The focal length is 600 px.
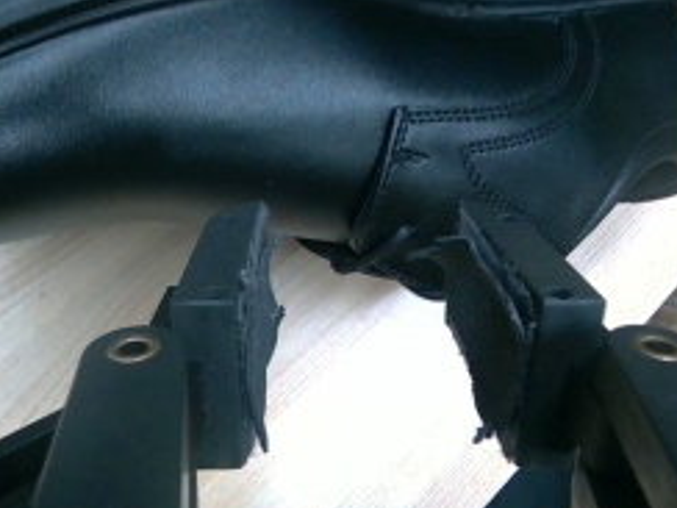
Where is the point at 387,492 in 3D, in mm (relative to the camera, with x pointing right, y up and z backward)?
(18, -91, -228)

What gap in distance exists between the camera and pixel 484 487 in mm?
239

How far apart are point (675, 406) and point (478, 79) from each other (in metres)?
0.117

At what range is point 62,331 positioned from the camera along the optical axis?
20.6 cm

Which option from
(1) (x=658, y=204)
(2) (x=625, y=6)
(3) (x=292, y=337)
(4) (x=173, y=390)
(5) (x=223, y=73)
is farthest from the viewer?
(1) (x=658, y=204)

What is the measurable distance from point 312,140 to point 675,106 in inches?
4.95

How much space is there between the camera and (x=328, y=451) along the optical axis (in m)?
0.225

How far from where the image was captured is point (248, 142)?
0.143 meters

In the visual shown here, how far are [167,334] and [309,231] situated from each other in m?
0.094

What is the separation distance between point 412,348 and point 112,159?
144mm

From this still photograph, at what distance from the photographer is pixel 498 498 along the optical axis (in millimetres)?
315

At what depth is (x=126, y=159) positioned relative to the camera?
13.6 cm

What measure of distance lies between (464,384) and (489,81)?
0.126 metres

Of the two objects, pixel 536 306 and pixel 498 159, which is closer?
pixel 536 306

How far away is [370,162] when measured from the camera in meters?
0.155

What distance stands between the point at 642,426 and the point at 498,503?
280 mm

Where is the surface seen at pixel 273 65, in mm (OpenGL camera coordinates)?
(-15, 44, -141)

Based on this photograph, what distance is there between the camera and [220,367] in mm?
81

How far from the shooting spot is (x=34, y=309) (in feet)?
0.671

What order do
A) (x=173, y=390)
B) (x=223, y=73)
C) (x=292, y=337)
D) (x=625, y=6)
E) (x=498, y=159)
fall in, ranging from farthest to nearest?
(x=292, y=337), (x=625, y=6), (x=498, y=159), (x=223, y=73), (x=173, y=390)

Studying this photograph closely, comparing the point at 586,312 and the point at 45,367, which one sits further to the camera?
the point at 45,367

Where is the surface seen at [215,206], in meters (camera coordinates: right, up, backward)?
(-0.031, 0.012, -0.152)
